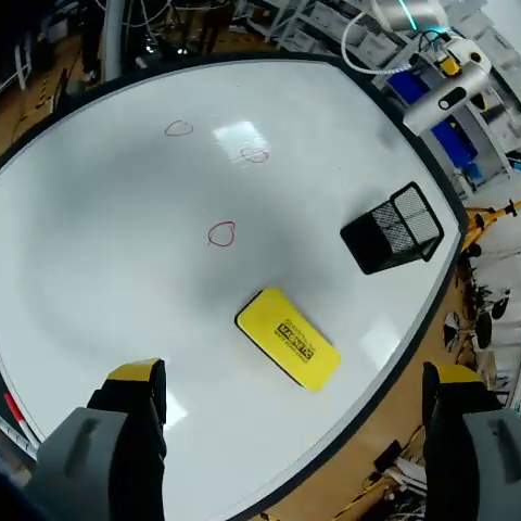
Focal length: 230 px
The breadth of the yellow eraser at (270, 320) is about 1.9 inches.
